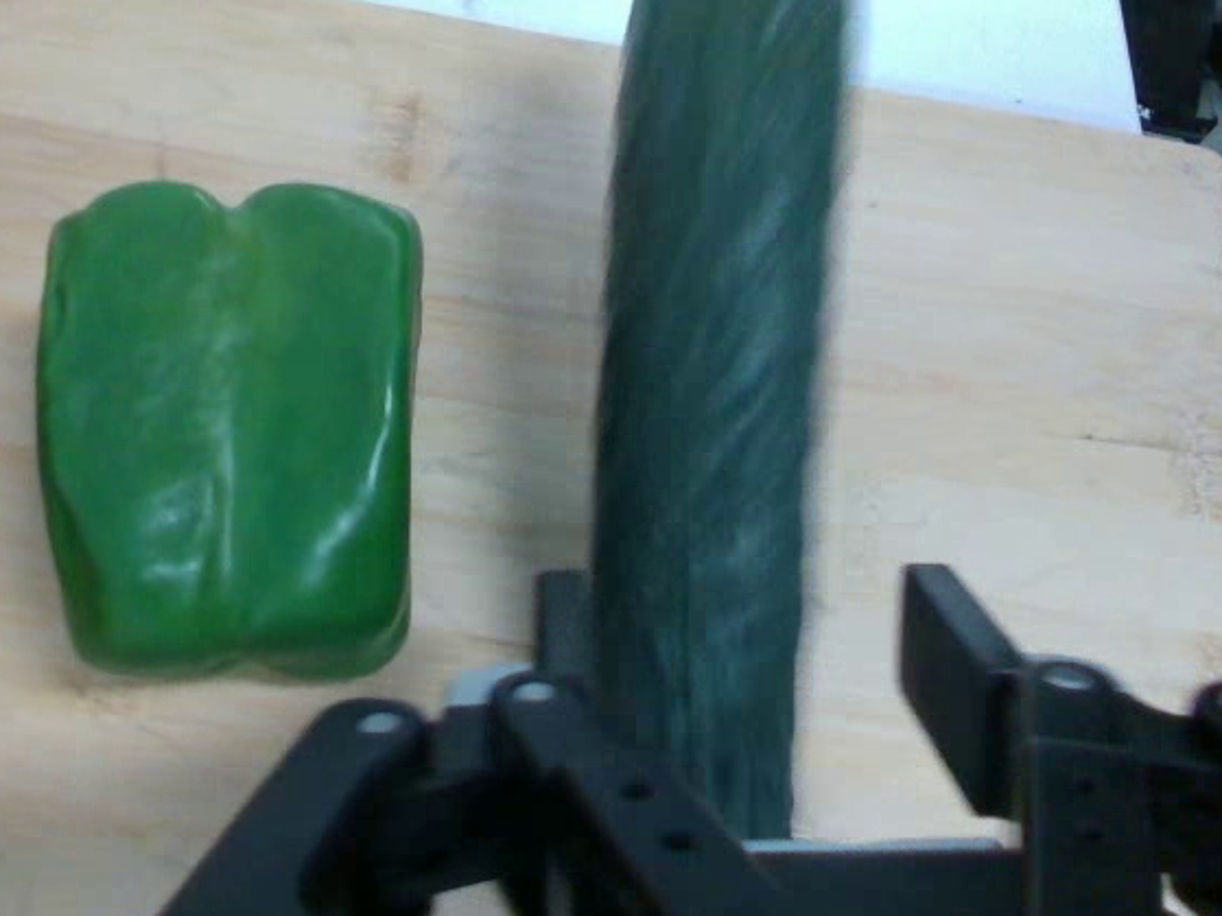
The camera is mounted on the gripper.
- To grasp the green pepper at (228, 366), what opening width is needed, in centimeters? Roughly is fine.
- About 6 centimeters.
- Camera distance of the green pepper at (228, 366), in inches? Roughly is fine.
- It's 8 inches away.
